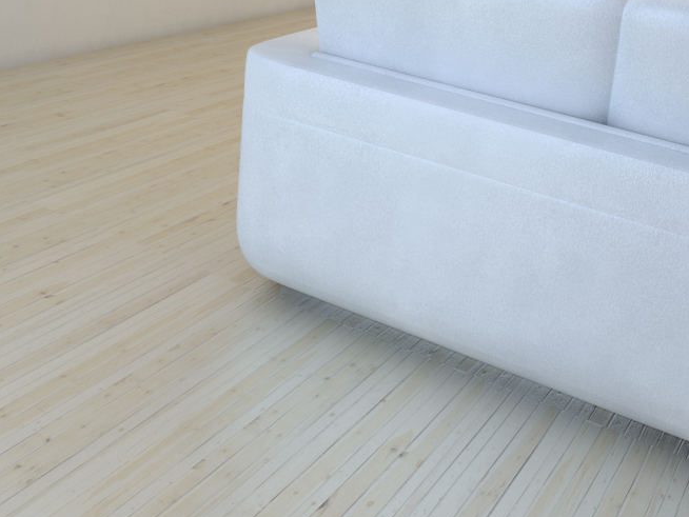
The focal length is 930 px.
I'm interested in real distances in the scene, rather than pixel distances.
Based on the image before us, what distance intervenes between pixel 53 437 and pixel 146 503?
24 cm

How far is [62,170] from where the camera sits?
2.76m

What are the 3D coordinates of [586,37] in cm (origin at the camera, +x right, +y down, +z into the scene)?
(43, -40, 166)

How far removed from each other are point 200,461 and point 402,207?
63 cm

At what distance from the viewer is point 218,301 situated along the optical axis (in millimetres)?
2155

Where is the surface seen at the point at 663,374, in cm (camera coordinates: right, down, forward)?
(58, 21, 169)

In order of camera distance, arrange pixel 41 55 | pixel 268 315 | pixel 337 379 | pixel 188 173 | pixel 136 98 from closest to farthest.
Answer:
pixel 337 379, pixel 268 315, pixel 188 173, pixel 136 98, pixel 41 55

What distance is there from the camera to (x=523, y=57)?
174 centimetres

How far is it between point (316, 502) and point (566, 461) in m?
0.49

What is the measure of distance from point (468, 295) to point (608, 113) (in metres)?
0.44

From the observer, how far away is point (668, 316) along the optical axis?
1.65m

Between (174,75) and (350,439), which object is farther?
(174,75)

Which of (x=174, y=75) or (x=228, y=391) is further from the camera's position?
(x=174, y=75)

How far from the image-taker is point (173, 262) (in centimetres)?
231

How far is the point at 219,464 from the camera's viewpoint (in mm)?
1638

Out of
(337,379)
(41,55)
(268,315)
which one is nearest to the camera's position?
(337,379)

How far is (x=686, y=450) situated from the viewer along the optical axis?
1814 mm

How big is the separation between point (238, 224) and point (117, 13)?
2.24 meters

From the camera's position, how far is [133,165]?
112 inches

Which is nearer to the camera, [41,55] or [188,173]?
[188,173]

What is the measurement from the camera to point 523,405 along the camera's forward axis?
190cm

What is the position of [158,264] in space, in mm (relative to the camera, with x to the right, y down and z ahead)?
(-452, 15, 2288)

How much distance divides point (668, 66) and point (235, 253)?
3.92 feet
